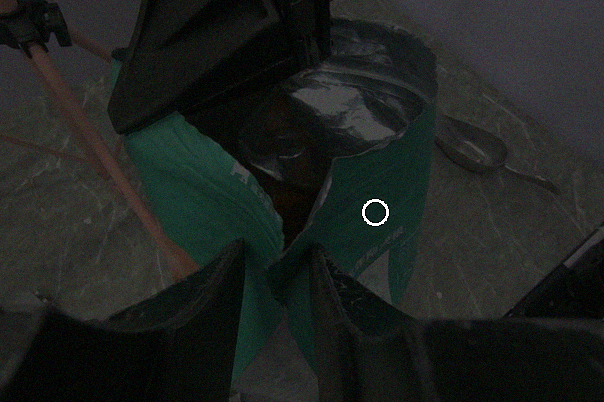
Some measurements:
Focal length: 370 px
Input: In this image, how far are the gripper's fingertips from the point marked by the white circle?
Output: 5.0 cm.
